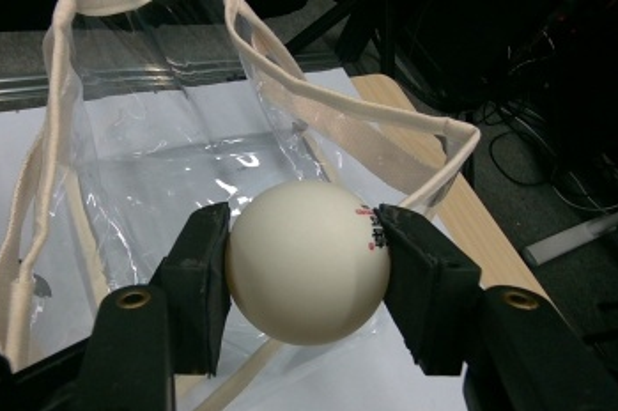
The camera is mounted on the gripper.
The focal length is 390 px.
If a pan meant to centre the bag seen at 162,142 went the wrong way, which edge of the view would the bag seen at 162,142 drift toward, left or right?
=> left
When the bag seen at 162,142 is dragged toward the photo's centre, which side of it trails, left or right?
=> left
